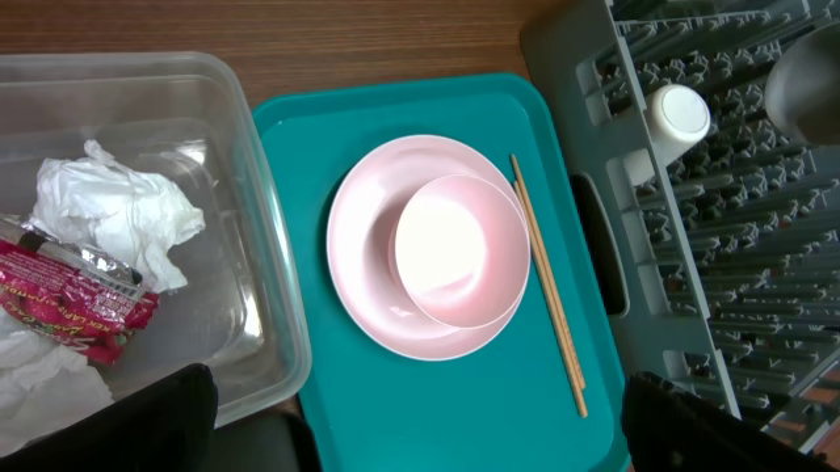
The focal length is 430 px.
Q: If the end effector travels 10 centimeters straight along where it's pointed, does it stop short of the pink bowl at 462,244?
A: Yes
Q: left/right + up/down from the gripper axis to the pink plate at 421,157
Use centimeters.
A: 0.1 centimeters right, 2.8 centimeters down
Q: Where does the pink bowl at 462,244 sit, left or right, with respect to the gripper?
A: Right
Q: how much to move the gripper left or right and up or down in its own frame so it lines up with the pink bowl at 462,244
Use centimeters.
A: 3.7 centimeters right, 10.0 centimeters down
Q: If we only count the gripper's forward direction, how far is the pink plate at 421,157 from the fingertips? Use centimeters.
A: 28.7 centimeters
